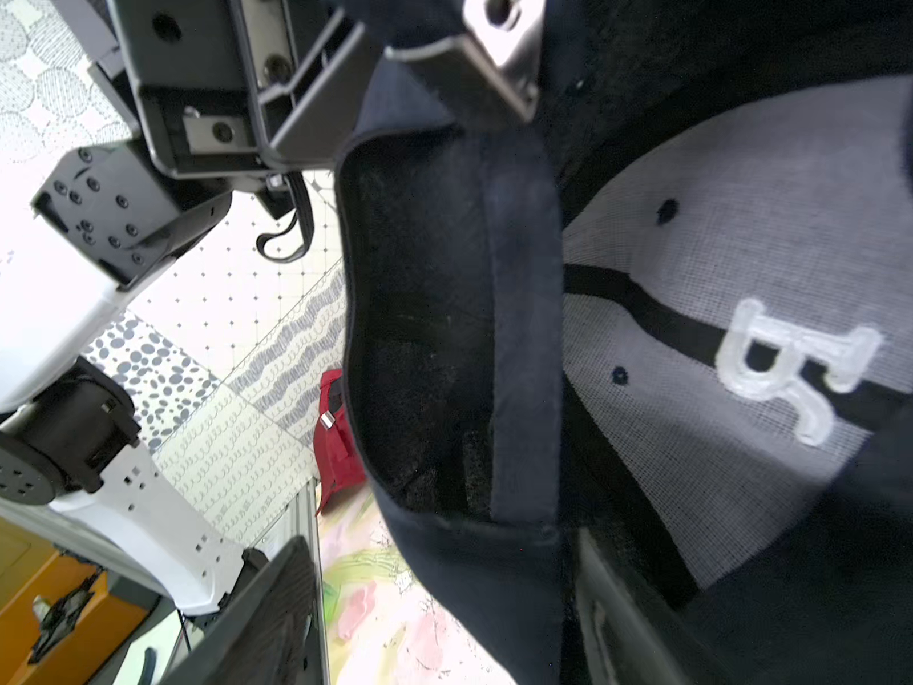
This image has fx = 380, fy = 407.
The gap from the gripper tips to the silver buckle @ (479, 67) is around 10 cm.
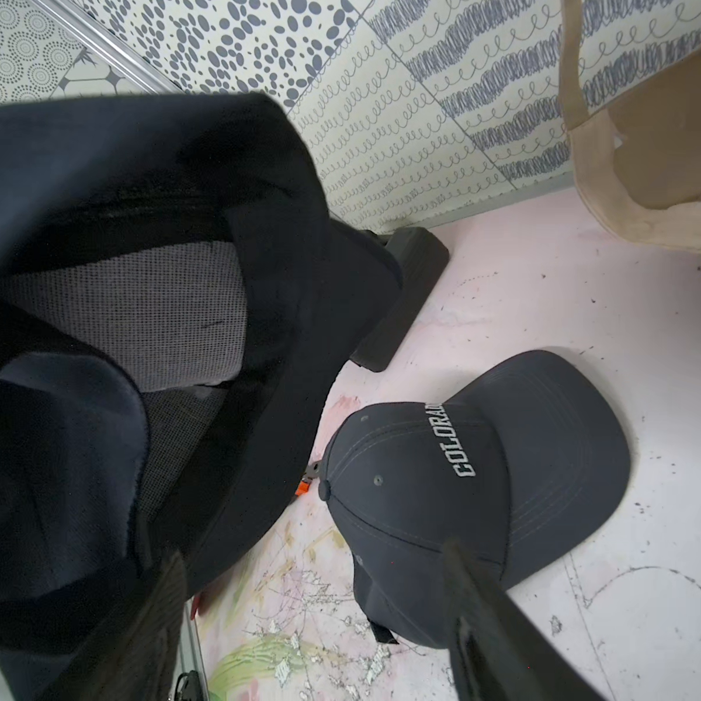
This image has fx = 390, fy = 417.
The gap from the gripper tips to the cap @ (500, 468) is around 25 cm.
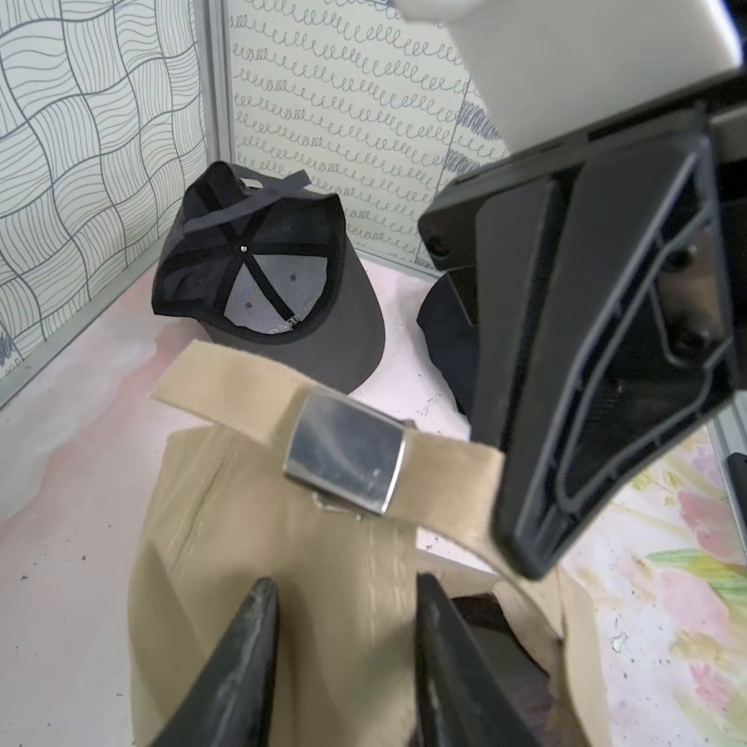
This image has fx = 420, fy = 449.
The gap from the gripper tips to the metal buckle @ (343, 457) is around 4 cm.
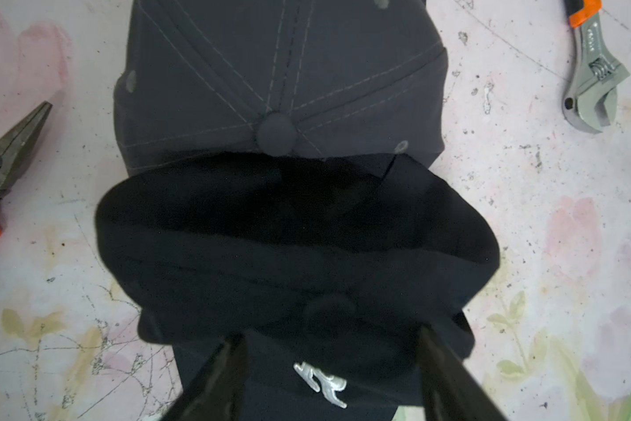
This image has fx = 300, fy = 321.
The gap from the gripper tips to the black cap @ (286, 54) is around 9 cm.
